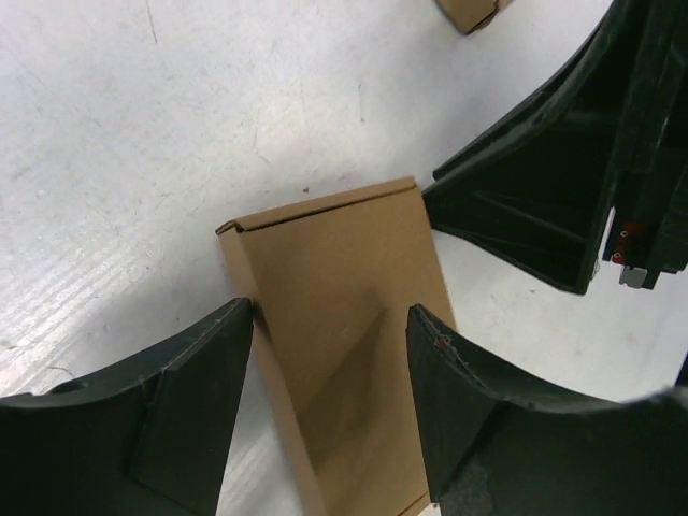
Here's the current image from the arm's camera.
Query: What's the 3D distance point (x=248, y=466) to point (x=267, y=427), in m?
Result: 0.016m.
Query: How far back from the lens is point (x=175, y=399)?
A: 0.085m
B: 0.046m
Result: A
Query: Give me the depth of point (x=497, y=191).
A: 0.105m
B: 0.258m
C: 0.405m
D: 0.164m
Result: D
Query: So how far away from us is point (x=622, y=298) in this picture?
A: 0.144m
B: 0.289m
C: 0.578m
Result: B
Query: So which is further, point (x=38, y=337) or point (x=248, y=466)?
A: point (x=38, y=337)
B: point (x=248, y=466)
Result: B
